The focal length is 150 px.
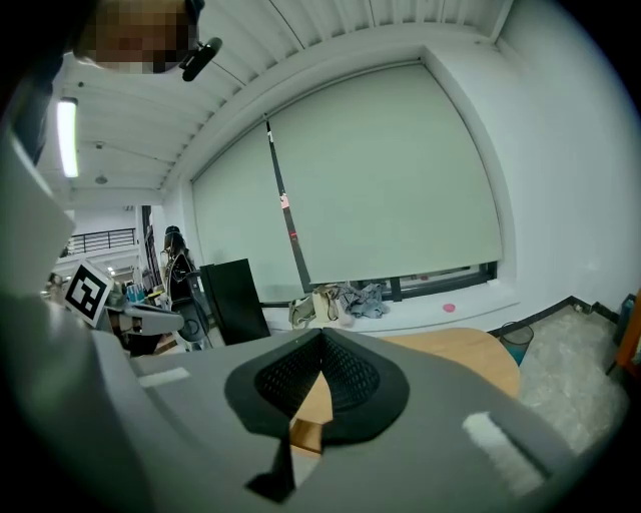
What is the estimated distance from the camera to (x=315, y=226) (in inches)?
51.85

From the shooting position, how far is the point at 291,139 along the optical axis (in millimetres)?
1229

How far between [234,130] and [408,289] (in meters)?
2.505

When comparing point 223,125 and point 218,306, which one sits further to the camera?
point 223,125

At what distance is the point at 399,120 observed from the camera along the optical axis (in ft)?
2.836

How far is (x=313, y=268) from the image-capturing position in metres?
1.407

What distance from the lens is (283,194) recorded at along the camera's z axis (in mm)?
1375

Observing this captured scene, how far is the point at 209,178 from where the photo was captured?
171.8 cm

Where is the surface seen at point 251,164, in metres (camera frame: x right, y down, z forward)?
(-0.777, -0.962, 1.422)

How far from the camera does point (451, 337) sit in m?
0.521

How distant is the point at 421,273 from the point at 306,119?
1.666 meters

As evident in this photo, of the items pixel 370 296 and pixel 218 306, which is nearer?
pixel 218 306

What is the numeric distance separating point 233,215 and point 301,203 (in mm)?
915

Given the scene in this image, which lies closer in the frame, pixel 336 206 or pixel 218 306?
pixel 218 306

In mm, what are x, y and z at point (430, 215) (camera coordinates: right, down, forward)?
(763, -263, 927)

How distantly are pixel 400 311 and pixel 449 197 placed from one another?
893 millimetres

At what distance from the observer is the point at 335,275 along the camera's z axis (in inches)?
52.35
